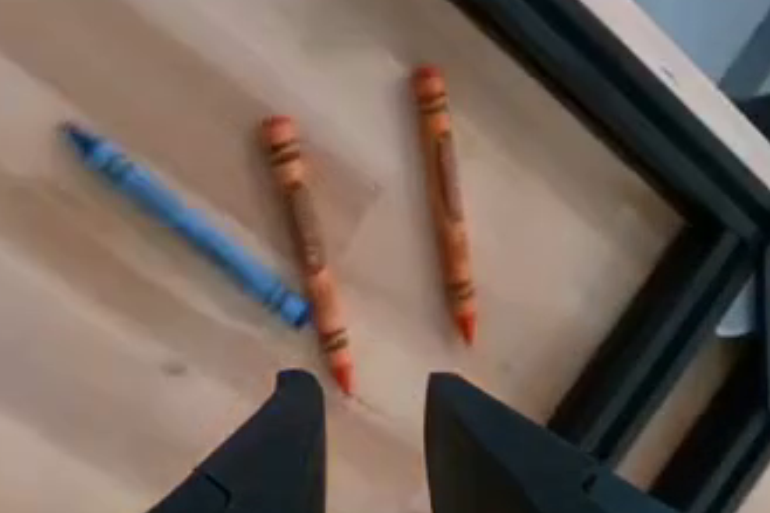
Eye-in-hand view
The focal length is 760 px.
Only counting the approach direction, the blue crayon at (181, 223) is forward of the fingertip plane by 4.7 inches.
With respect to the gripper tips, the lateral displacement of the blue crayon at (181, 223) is 2.0 inches left.
